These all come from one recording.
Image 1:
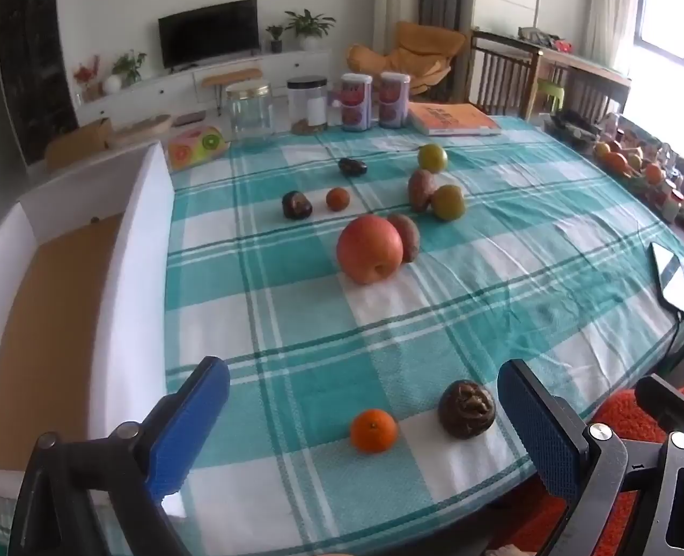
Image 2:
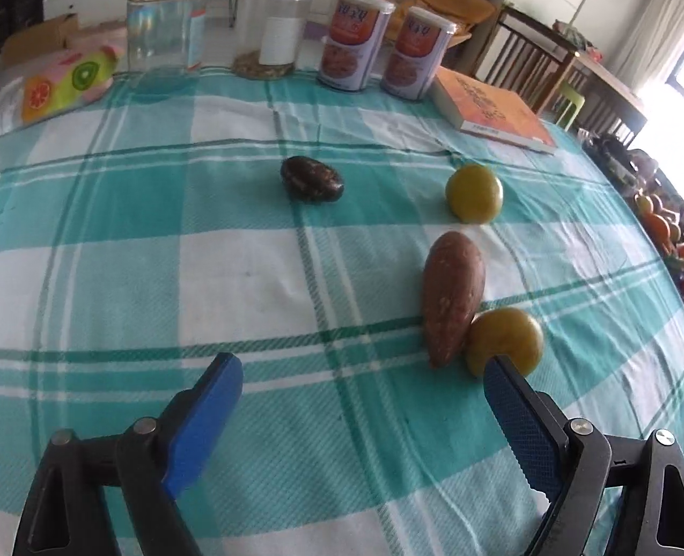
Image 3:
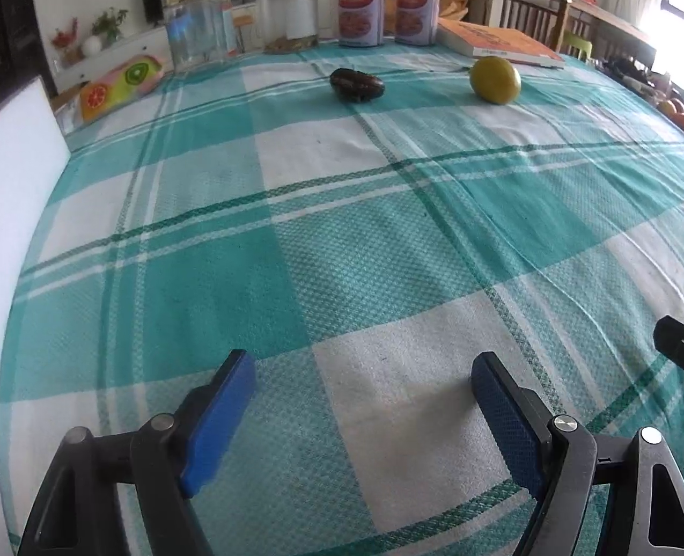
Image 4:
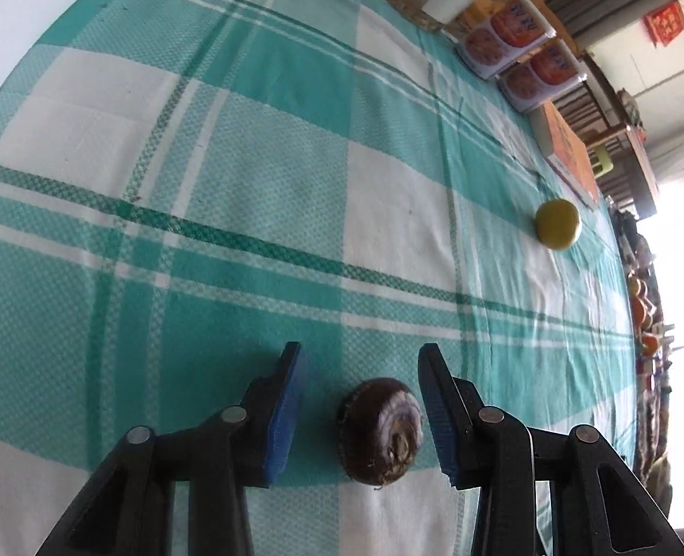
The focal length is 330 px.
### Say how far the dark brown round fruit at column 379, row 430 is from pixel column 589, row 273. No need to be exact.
41 centimeters

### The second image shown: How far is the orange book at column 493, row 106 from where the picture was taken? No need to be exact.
40 centimeters

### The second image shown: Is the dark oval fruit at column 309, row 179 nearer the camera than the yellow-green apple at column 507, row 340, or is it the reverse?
the yellow-green apple

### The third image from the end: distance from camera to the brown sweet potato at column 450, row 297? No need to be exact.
18 centimeters

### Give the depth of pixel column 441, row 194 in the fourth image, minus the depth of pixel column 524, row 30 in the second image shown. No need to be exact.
-129 centimeters

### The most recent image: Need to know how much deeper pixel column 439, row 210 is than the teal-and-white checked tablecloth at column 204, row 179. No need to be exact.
8 centimeters

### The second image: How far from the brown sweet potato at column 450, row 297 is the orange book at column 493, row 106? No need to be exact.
38 centimeters

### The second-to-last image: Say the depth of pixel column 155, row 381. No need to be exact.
12 centimeters

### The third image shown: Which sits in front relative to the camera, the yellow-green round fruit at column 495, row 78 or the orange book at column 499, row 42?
the yellow-green round fruit

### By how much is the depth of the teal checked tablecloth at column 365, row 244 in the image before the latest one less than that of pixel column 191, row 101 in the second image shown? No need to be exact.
12 centimeters

